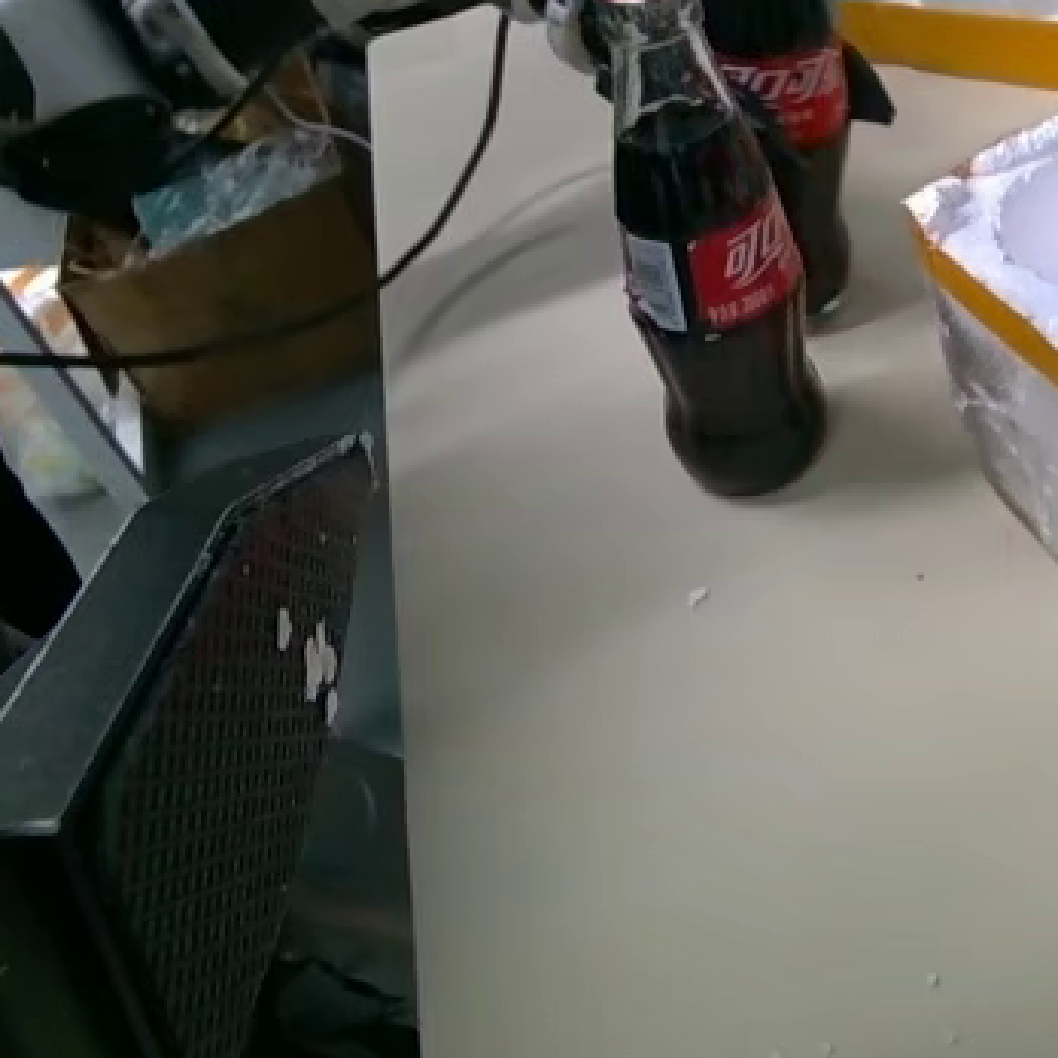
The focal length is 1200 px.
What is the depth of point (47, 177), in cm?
44.3
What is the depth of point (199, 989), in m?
0.067
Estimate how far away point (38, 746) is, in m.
0.061
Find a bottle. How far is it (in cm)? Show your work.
Position in the image: (703, 226)
Edge pixels: (621, 238), (783, 210)
Size in the image = sqrt((783 - 621)^2 + (238 - 210)^2) = 164 px
Actual size: about 4.9 cm
Distance from the camera = focal length * actual size / size in the image = 1200 * 4.9 / 164 = 35.9 cm
